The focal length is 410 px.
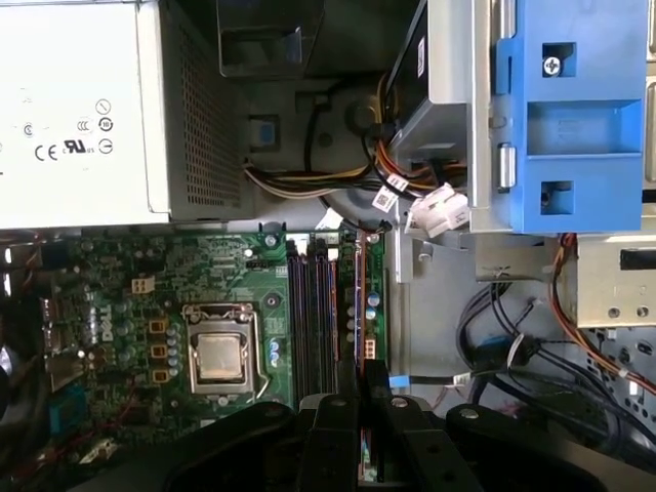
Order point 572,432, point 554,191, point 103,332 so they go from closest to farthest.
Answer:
1. point 554,191
2. point 572,432
3. point 103,332

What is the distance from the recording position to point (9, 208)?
0.471 feet

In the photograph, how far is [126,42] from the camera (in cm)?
13.8

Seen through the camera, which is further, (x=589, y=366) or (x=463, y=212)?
(x=589, y=366)

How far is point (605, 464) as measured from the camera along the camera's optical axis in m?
0.081

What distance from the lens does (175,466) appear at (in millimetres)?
82

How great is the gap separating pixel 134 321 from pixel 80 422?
0.291 feet

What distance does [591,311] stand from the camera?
0.141 meters

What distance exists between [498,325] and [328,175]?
170 millimetres

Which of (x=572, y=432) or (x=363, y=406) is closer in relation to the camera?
(x=363, y=406)

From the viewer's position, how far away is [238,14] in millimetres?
137

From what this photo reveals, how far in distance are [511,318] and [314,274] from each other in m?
0.155

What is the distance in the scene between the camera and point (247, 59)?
140 mm

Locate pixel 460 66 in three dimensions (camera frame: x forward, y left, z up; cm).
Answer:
(13.5, -4.4, 6.2)

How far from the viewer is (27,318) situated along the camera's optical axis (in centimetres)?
23.2

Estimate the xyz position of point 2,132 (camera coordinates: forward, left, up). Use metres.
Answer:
(0.141, 0.115, 0.041)

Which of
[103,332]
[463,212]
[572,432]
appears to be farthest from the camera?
[103,332]

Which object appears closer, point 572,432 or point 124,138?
point 124,138

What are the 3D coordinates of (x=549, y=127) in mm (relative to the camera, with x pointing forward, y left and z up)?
(132, -73, 40)

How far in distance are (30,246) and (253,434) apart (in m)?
0.238

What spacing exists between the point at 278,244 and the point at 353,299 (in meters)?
0.065

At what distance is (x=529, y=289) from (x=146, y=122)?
28.0 centimetres

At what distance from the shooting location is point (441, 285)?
0.305 m
